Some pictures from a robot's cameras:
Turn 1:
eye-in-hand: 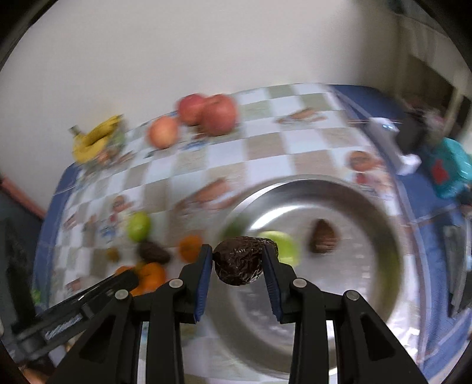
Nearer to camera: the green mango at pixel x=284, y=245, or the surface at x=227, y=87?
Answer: green mango at pixel x=284, y=245
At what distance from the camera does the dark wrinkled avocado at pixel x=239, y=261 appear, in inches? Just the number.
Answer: 4.7
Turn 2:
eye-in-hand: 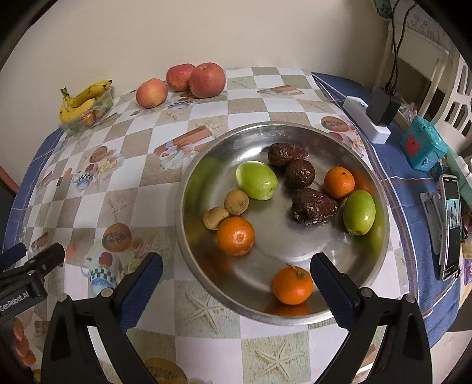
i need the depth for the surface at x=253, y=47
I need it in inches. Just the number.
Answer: 13.4
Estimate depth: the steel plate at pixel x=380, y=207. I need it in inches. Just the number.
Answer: 6.2
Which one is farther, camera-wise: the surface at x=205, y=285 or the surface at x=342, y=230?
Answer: surface at x=342, y=230
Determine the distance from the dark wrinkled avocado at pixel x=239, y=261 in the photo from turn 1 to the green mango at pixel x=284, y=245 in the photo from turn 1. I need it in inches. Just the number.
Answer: 3.0
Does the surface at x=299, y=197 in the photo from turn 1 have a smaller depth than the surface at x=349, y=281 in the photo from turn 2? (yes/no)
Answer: no
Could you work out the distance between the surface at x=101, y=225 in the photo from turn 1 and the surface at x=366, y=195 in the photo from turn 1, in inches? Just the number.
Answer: 18.3
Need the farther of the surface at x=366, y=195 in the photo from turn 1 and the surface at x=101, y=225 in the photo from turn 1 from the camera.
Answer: surface at x=101, y=225 in the photo from turn 1
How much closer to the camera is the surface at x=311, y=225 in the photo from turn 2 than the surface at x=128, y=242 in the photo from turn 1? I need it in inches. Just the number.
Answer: 3.2
